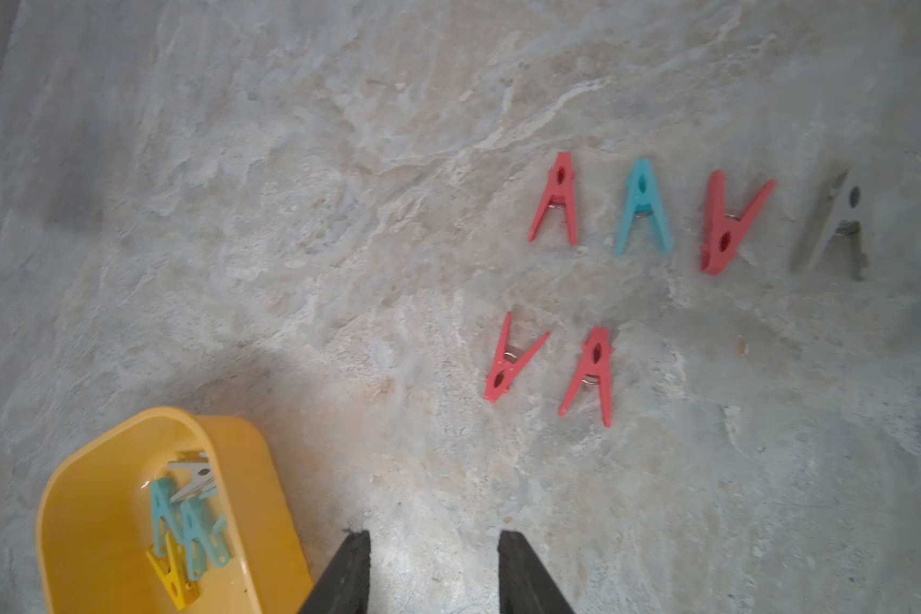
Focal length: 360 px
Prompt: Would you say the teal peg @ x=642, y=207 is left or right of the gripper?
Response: Right, no doubt.

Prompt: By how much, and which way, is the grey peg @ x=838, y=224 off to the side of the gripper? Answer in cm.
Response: That's 21.5 centimeters to the right.

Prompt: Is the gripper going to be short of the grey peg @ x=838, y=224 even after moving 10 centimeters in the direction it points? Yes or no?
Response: Yes

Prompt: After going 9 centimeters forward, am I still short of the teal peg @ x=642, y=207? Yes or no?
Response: Yes

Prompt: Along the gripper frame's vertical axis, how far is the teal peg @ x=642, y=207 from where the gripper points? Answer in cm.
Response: It's 5.7 centimeters up.

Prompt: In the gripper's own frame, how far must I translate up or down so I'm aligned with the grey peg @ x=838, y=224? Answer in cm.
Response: Move the gripper 5.4 centimeters up.

